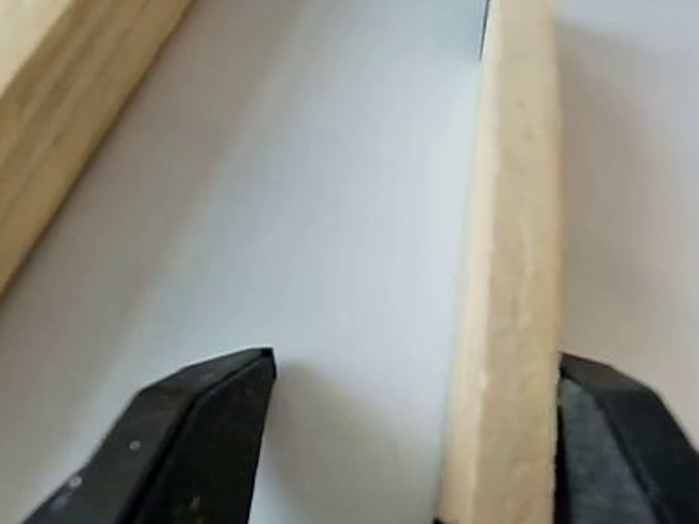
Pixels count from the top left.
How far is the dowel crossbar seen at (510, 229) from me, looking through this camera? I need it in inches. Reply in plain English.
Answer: From the lens, the dowel crossbar seen at (510, 229) is about 3.1 in away.
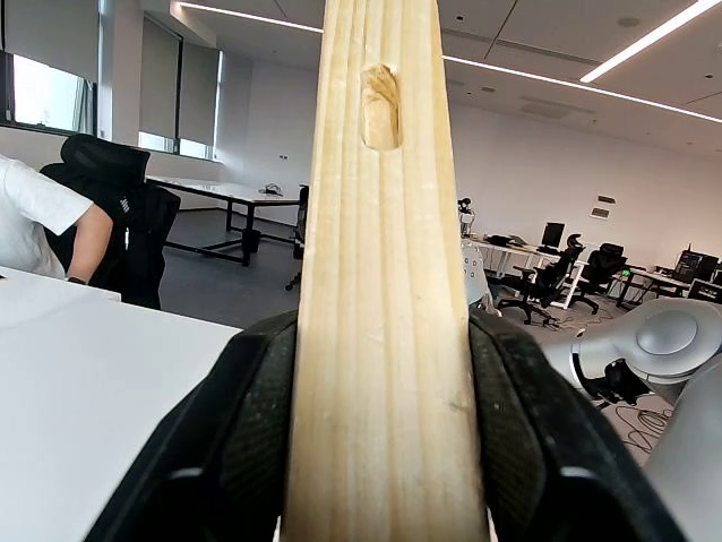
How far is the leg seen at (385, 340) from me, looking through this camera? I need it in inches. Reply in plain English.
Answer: From the lens, the leg seen at (385, 340) is about 3.0 in away.
